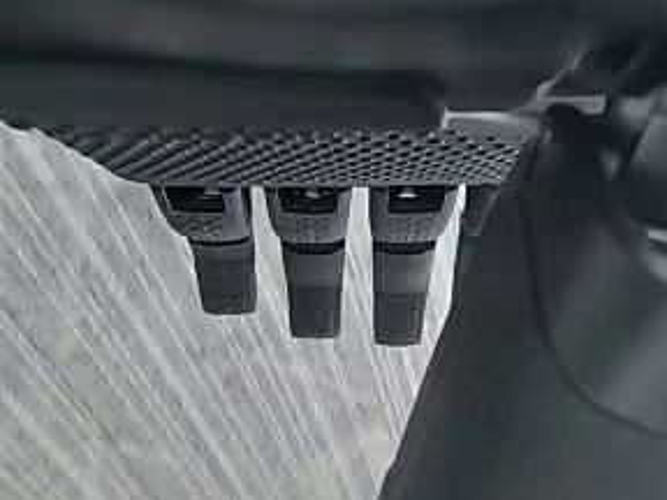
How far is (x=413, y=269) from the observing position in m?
0.174

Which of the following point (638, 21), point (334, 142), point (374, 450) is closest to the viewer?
point (638, 21)

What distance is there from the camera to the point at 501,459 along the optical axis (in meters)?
0.065

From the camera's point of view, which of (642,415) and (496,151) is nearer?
(642,415)

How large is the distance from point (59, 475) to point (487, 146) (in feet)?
2.403

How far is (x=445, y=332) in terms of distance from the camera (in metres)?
0.072

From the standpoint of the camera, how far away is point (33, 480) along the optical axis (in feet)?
2.319

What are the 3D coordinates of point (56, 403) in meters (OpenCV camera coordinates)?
(-0.268, 0.151, 0.685)

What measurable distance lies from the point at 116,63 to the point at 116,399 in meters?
0.701

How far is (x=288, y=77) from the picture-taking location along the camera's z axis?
6.2 centimetres

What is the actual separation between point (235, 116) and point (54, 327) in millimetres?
638

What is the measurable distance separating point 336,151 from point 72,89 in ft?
0.157

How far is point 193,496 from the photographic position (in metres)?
0.821

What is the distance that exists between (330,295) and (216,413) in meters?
0.626

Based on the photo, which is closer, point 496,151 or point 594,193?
point 594,193

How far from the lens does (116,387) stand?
70.7cm

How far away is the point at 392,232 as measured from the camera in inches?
6.39

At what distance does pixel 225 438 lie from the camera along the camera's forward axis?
806 mm

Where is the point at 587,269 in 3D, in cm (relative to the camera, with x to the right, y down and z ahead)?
(2.1, 0.2, 5.7)

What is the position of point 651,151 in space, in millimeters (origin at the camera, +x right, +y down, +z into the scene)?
(27, -8, 59)

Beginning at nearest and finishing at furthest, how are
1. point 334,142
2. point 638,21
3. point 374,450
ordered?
1. point 638,21
2. point 334,142
3. point 374,450
